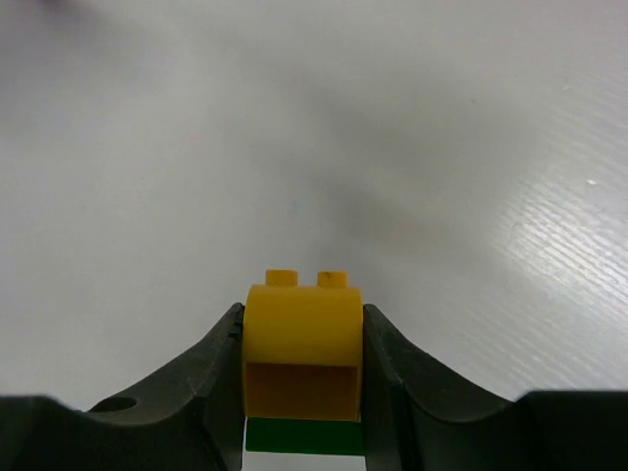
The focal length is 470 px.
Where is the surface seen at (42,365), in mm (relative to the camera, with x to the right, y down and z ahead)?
(-192, 92, 326)

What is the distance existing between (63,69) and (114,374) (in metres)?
0.198

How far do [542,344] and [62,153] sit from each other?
0.986 ft

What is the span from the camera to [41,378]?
0.328 meters

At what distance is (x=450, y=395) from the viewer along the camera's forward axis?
76 millimetres

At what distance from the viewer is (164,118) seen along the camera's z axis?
274 mm

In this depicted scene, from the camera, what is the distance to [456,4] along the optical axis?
0.713 feet

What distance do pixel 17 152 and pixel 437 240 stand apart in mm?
280

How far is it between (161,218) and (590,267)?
8.98 inches

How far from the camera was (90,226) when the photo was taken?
0.983 ft

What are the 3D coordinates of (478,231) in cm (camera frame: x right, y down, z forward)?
(7.8, -0.2, 22.4)

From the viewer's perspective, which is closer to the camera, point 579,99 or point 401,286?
point 579,99

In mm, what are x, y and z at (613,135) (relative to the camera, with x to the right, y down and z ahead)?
(129, -43, 202)

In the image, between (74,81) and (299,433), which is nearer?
(299,433)

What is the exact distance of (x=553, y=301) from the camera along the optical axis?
0.710ft

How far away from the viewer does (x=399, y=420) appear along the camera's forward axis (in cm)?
7.5

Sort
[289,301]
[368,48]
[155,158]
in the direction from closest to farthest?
[289,301] → [368,48] → [155,158]

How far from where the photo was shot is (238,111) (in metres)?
0.258

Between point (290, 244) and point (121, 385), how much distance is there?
15.6cm

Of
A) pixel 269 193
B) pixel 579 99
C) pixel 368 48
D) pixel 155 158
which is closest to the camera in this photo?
pixel 579 99

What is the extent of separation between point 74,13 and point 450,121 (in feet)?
0.776

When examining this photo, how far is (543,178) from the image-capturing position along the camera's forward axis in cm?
21.3

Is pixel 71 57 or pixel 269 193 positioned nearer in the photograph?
pixel 269 193
